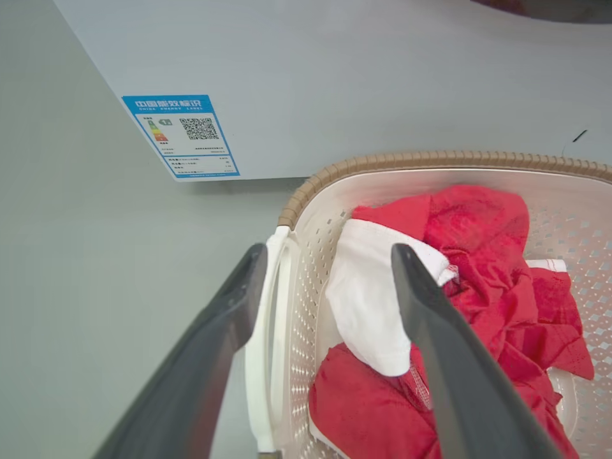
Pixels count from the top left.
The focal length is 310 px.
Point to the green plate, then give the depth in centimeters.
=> I'd need a view that shows the green plate, and this one doesn't.
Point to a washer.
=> (366, 64)
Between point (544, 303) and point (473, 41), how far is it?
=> 22.4 centimeters
